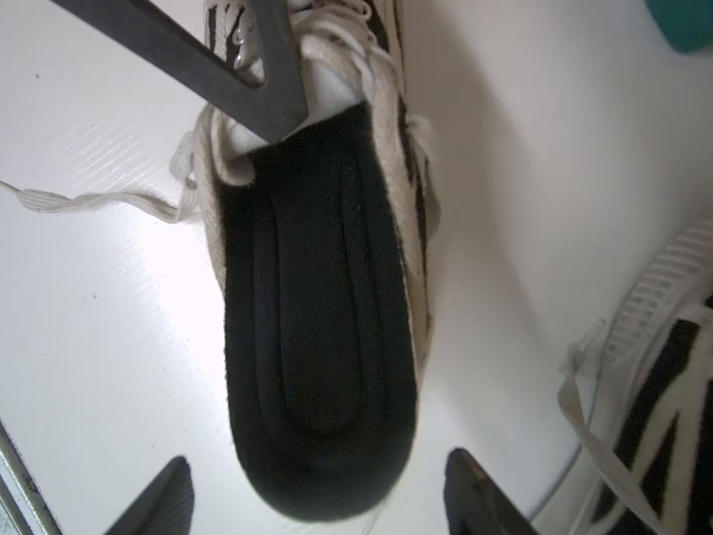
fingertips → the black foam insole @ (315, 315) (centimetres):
4.6
